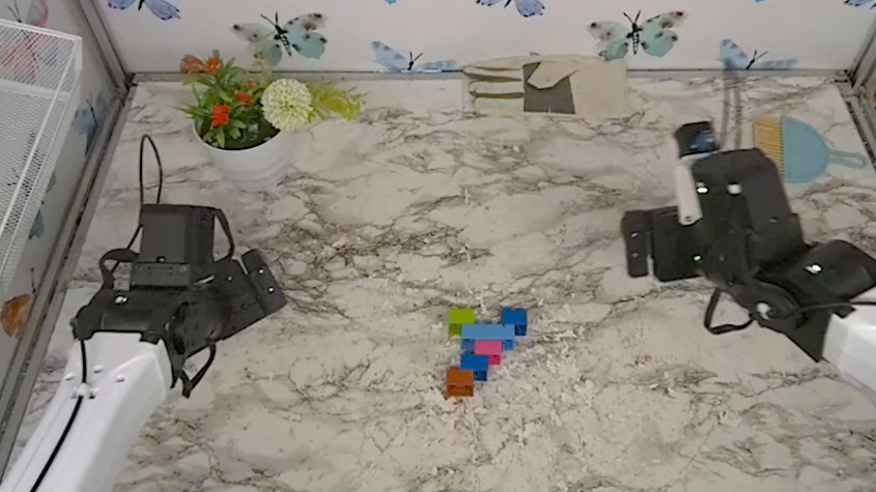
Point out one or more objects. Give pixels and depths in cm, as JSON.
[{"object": "potted flower plant", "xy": [244, 121], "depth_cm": 97.9}, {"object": "folded beige cloth", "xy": [563, 85], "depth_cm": 122.2}]
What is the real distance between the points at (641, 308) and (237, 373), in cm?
49.9
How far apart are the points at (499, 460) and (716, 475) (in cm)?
23.8
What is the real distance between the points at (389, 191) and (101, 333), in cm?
56.9
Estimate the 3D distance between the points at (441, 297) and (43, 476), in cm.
57.8
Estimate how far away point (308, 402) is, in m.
0.907
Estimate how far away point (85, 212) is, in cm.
113.3
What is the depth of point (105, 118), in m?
1.247
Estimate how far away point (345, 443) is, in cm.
87.8
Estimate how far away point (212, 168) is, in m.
1.081
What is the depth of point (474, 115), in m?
1.187
